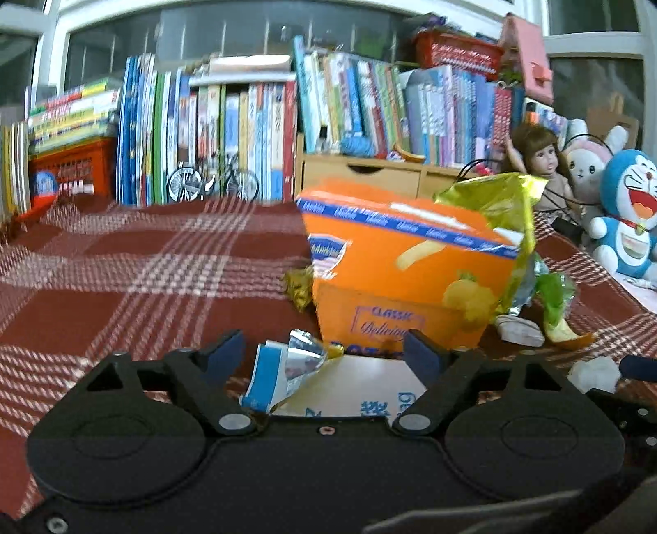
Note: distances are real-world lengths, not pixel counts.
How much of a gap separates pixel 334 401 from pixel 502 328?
0.149 metres

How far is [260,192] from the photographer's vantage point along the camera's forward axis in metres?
0.569

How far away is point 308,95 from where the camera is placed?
53.7 cm

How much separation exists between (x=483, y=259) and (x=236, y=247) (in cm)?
25.7

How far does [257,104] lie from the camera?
0.517 m

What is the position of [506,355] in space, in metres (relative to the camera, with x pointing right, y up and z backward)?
(0.137, -0.074, -0.196)

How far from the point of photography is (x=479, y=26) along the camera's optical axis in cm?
59.6

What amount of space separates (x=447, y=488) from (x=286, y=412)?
0.408 ft

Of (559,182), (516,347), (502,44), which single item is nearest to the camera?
(516,347)

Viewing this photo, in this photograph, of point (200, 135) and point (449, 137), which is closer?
point (200, 135)

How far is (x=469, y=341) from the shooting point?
19.3cm

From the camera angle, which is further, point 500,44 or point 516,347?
point 500,44

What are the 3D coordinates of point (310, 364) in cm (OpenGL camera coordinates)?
(-0.9, -6.1, -16.9)

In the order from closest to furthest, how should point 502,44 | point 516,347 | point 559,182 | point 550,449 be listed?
1. point 550,449
2. point 516,347
3. point 559,182
4. point 502,44

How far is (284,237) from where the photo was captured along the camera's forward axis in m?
0.377

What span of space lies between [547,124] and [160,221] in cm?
80.2

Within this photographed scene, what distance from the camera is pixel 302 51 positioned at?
0.495 metres

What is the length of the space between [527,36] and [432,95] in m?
0.387

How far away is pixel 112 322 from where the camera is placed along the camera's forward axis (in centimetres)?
19.1

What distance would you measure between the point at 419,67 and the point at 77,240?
29.89 inches

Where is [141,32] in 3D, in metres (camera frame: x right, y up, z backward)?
(-0.535, 0.652, -0.578)

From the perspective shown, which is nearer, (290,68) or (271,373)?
(271,373)

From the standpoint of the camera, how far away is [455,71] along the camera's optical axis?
53.3 cm
